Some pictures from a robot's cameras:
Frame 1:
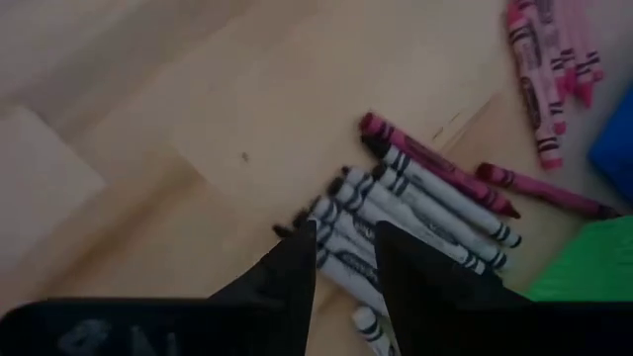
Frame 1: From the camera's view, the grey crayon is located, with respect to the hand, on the right.
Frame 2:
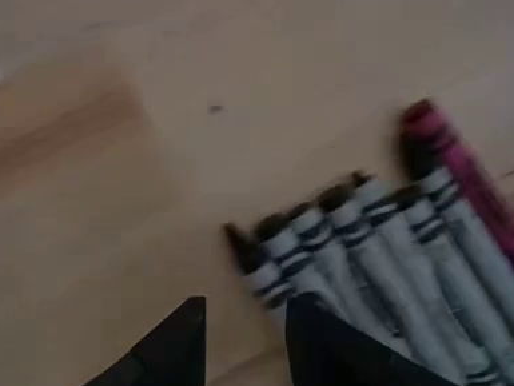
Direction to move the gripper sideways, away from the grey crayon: left.
